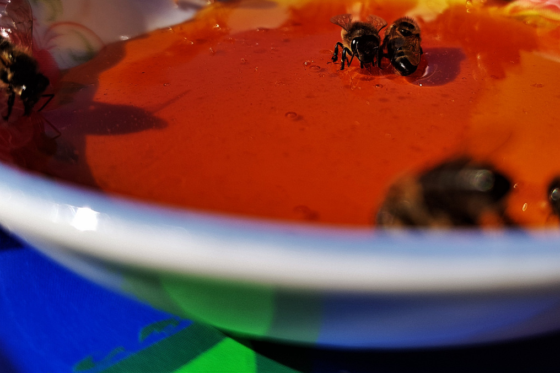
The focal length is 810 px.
Let me know the depth of the bee on honey surface @ (x=446, y=196). ~72 mm.
Guess how far point (x=372, y=60) is from the lens. ~114 mm.
i need the depth for point (x=216, y=128) ~99 mm.
What depth does the camera see point (x=360, y=209) at? ~85 mm.
How far is point (x=122, y=184) from me, looking through this camera? ~90 mm.
